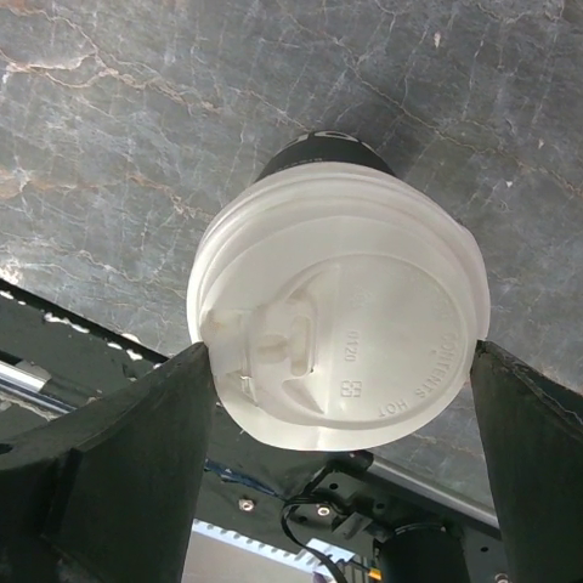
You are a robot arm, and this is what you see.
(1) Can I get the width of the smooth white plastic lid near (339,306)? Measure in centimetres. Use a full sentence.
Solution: A gripper closing on the smooth white plastic lid near (339,306) needs an opening of about 8.2 cm.
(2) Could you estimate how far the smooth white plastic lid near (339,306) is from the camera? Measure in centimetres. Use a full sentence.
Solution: The smooth white plastic lid near (339,306) sits 13.6 cm from the camera.
